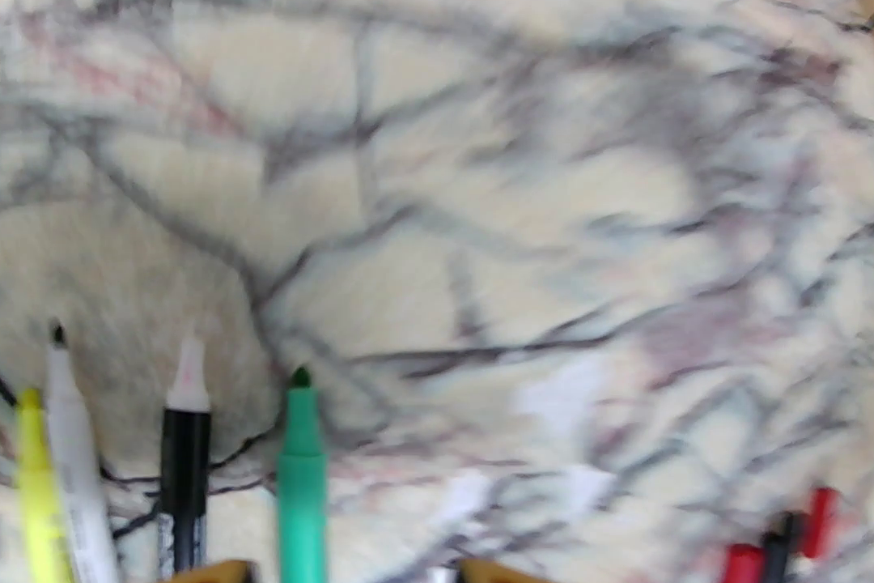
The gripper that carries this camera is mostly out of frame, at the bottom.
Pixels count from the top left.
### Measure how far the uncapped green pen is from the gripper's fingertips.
5.7 cm.

